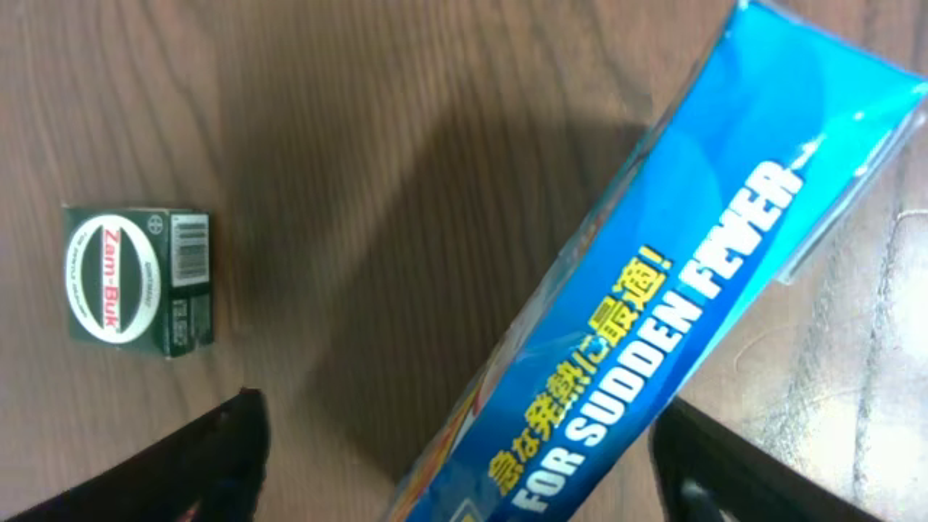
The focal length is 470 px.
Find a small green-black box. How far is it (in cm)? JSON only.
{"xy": [137, 248], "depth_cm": 19.3}
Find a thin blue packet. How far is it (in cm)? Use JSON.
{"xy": [759, 158], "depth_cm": 6.1}
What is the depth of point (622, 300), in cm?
6.8
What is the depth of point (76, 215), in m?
0.204
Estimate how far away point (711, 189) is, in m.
0.063
